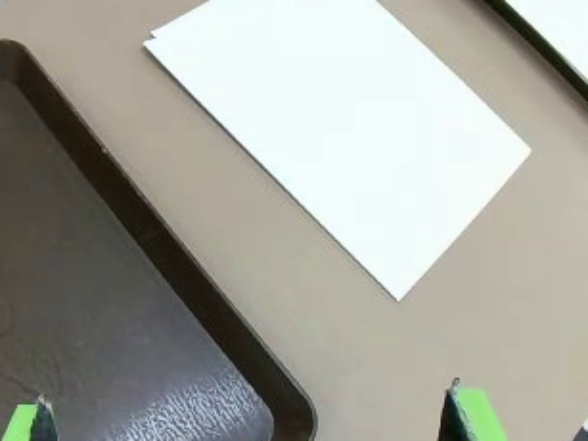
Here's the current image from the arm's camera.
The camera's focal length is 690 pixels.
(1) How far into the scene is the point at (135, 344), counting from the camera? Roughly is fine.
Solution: approx. 46 cm
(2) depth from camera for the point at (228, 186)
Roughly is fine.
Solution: approx. 53 cm
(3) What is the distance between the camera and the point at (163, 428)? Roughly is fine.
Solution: approx. 44 cm
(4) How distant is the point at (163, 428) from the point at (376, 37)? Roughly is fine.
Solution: approx. 40 cm
